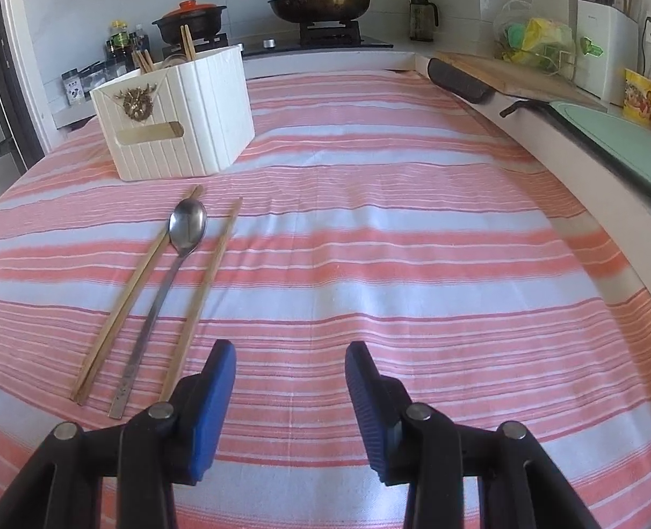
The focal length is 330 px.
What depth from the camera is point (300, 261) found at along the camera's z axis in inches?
8.73

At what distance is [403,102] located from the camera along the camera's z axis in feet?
1.56

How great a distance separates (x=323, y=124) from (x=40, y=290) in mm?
373

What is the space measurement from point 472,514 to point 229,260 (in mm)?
213

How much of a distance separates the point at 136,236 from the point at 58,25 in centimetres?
103.2

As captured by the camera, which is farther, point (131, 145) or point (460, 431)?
point (131, 145)

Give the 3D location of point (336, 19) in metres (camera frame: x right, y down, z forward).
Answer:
(0.054, -0.712, 0.770)

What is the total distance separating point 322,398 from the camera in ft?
0.49

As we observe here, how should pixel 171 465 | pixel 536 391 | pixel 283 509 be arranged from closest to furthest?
pixel 171 465, pixel 283 509, pixel 536 391

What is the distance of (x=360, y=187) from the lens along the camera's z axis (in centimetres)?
28.6

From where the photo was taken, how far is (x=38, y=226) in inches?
11.14

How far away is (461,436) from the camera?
73mm

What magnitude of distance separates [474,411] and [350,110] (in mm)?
425

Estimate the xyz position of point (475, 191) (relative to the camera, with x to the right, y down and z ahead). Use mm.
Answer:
(140, -66, 278)

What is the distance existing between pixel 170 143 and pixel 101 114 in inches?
3.82

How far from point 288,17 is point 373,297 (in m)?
0.96

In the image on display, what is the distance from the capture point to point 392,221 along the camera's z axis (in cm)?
24.8

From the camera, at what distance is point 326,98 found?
1.669ft

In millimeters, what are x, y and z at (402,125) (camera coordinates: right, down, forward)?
(104, -179, 397)

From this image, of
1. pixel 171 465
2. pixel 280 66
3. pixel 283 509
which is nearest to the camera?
pixel 171 465

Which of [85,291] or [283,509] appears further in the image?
[85,291]

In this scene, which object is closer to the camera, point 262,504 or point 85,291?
point 262,504

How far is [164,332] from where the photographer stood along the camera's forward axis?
17.9cm
